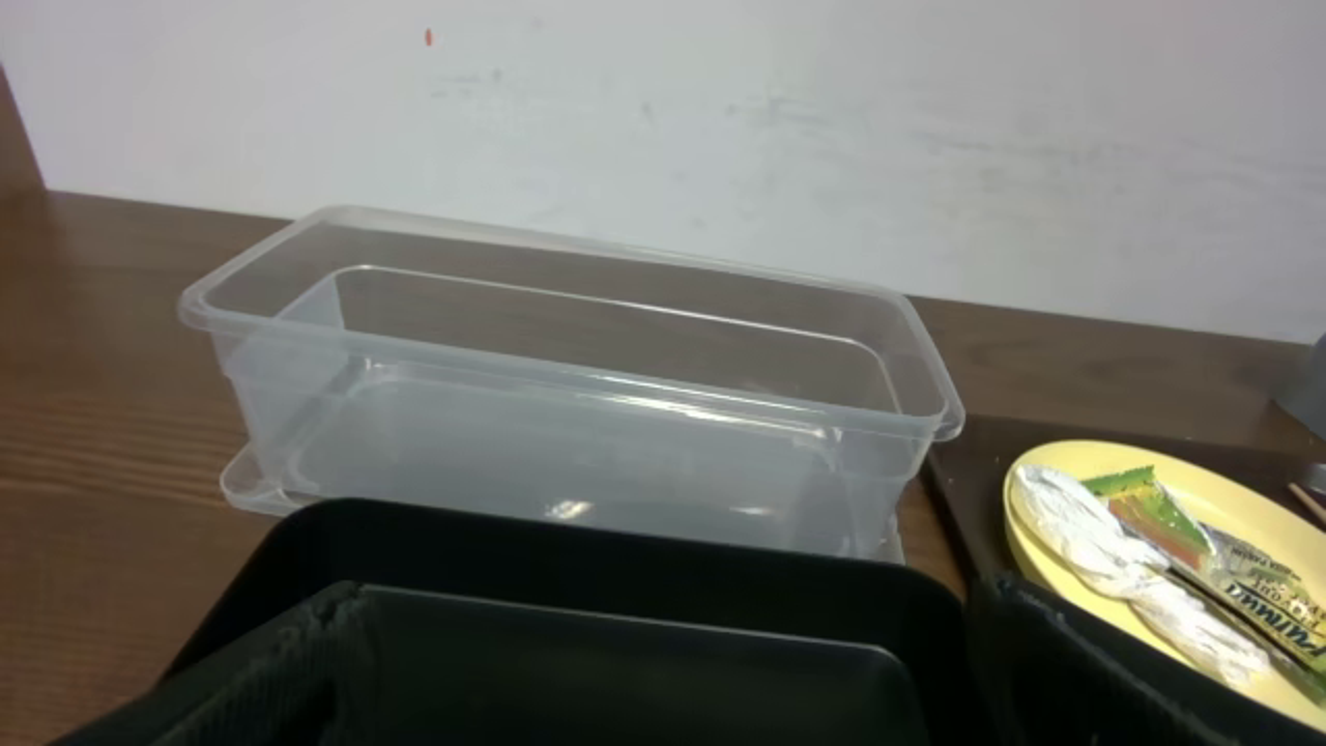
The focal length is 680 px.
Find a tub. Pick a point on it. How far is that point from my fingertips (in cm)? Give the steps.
Where the fingertips would meet: at (661, 612), depth ~ 9.5 cm
Tub: at (581, 394), depth ~ 25.9 cm
Ahead = object depth - fingertip depth = 25.9 - 9.5 = 16.4 cm
Right of the fingertips ~ -3.2 cm
Down from the fingertips ~ -2.6 cm
Total distance = sqrt(ahead**2 + right**2 + down**2) = sqrt(16.4**2 + (-3.2)**2 + (-2.6)**2) = 16.9 cm
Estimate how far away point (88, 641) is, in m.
0.248
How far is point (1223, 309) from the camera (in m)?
0.617
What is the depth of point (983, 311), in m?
0.608
